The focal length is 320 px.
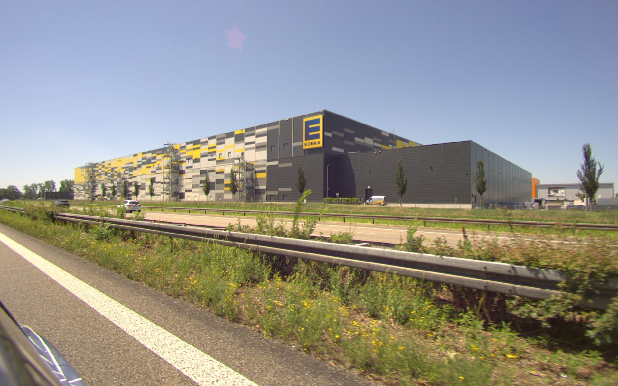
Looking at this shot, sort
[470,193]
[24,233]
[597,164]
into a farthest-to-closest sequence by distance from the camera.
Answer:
[470,193], [597,164], [24,233]

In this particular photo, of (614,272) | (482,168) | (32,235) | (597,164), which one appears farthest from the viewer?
(482,168)

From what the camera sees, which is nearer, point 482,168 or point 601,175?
point 601,175

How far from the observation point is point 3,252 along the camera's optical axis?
28.7 ft

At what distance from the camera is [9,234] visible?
521 inches

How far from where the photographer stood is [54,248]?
935 cm

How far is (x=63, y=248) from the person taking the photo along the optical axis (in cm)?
962

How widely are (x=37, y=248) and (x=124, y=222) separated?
2.44 m

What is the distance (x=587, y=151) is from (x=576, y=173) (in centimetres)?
317

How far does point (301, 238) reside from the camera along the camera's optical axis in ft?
43.5

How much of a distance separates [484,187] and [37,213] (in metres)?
56.9

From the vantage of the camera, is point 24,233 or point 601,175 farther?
point 601,175

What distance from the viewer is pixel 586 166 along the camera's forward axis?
44576 mm

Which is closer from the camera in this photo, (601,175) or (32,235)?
(32,235)

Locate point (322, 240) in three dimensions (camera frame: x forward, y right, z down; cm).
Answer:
(1222, 70, 181)

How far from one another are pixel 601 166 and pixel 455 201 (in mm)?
34062

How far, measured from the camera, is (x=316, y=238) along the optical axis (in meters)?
12.9

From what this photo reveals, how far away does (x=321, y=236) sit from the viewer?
1414cm

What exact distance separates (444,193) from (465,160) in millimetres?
9165

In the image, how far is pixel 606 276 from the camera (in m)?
2.73

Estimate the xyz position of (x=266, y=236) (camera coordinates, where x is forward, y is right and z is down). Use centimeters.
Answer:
(1322, -157, 180)

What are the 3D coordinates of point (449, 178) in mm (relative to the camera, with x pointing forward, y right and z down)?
(78585, 35510, -3257)

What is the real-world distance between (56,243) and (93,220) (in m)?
2.08
